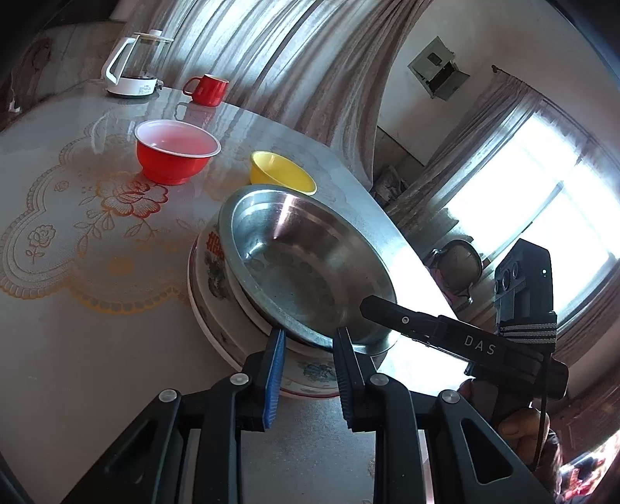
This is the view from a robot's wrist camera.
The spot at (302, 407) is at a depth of 16 centimeters.
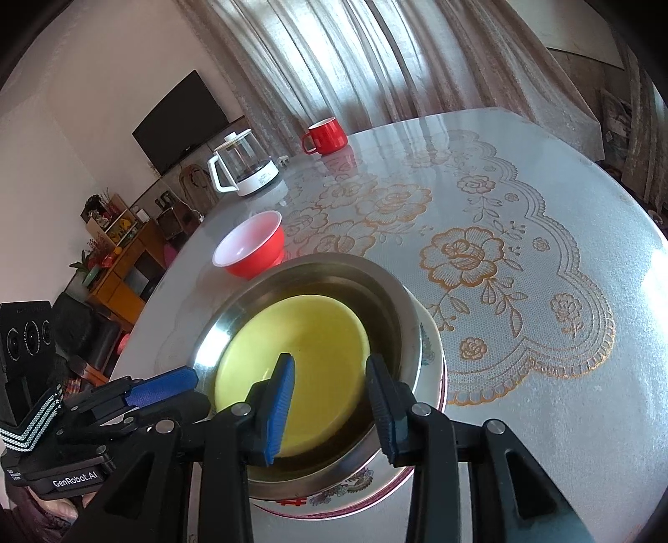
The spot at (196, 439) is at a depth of 6 centimeters.
